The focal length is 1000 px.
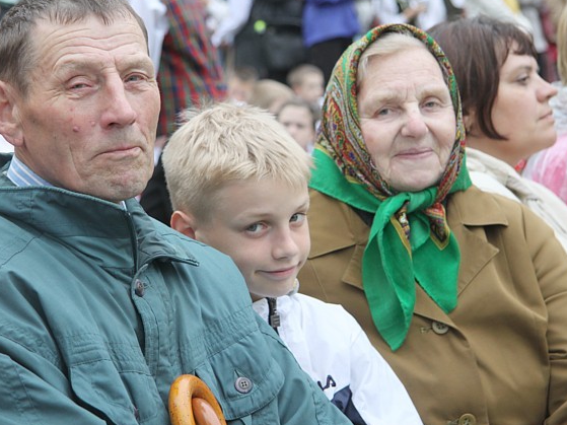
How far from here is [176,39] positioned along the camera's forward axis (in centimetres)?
536

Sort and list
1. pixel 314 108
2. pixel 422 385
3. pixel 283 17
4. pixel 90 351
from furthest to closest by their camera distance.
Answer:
pixel 283 17 → pixel 314 108 → pixel 422 385 → pixel 90 351

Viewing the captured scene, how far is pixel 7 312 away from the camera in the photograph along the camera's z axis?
6.11 feet

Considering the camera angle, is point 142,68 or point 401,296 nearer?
point 142,68

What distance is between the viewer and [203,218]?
2.82 m

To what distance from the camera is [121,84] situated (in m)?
2.14

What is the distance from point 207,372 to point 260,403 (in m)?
0.15

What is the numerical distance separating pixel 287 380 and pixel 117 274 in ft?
1.66

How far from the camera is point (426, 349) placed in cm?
305

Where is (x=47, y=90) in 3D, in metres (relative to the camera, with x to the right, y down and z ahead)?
(-0.50, -0.26, 2.09)

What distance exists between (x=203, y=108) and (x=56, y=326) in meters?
1.37

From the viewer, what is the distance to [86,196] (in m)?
2.03

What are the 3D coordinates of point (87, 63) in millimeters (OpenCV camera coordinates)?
(-412, -314, 2095)

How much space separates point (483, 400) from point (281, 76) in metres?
7.53

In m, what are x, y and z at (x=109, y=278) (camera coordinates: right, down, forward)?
(-0.36, 0.14, 2.06)

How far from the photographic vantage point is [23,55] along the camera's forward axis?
6.91 feet

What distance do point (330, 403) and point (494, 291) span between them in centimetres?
92

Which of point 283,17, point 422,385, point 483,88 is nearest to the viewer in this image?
point 422,385

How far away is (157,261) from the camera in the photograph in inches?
85.9

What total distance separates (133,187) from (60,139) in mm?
184

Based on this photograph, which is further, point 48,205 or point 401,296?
point 401,296

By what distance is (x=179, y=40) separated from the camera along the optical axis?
5.37 metres
